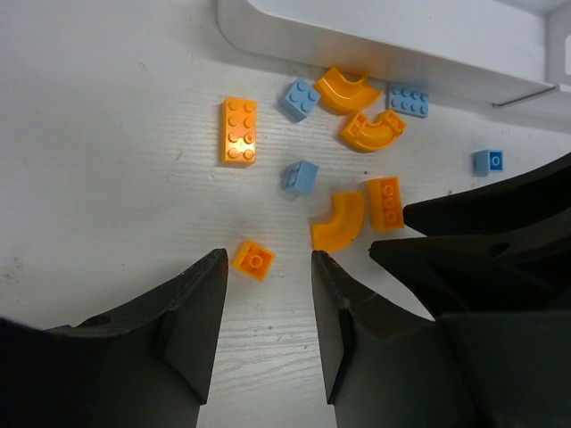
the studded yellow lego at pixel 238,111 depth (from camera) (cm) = 17.2
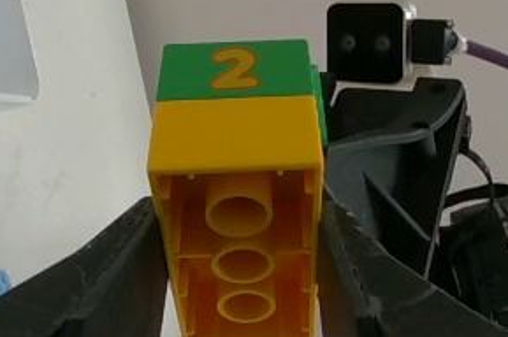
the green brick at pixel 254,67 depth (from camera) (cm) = 13.9
